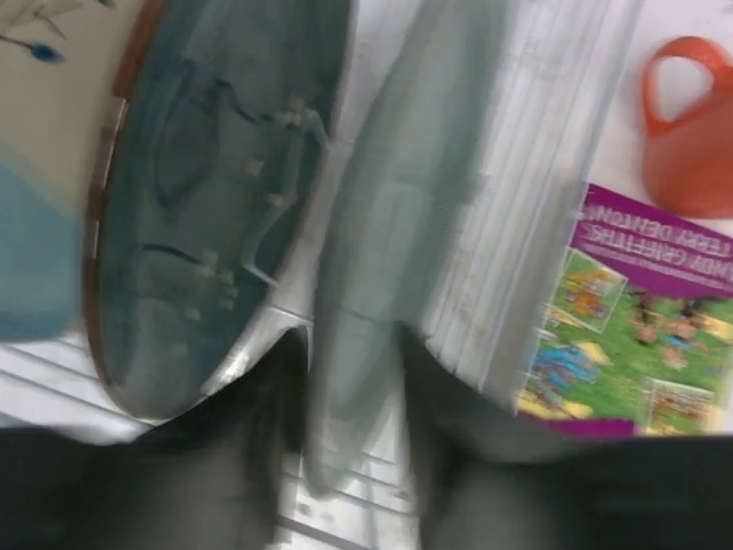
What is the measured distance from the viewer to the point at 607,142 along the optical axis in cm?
34.4

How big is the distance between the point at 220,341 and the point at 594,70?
29.9 cm

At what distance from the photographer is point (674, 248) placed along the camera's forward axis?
1.042 feet

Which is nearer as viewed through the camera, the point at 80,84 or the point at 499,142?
the point at 80,84

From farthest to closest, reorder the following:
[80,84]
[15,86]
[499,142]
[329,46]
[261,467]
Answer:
[499,142], [329,46], [80,84], [15,86], [261,467]

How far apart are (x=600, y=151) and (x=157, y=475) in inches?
14.16

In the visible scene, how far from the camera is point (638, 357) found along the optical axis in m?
0.31

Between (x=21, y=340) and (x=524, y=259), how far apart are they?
0.910 ft

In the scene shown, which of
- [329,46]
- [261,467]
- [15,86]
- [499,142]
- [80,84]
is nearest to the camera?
[261,467]

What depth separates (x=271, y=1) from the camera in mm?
168

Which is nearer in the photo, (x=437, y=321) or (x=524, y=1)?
(x=437, y=321)

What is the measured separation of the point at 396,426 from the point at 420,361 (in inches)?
8.63

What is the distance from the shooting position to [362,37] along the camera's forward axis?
0.34m

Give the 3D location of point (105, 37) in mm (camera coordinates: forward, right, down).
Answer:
(210, -109, -99)

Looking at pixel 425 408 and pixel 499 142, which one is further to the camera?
pixel 499 142

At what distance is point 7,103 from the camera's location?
182mm

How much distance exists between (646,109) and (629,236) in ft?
0.26

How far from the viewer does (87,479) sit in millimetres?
35

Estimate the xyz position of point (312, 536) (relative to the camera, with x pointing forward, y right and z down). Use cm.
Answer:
(31.2, -3.3, 15.9)

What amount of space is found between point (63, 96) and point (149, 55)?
120mm

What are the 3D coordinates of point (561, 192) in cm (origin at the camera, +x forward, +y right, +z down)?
(33.0, 12.4, -5.2)

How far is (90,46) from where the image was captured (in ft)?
0.67

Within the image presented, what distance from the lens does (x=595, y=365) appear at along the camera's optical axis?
0.31 m
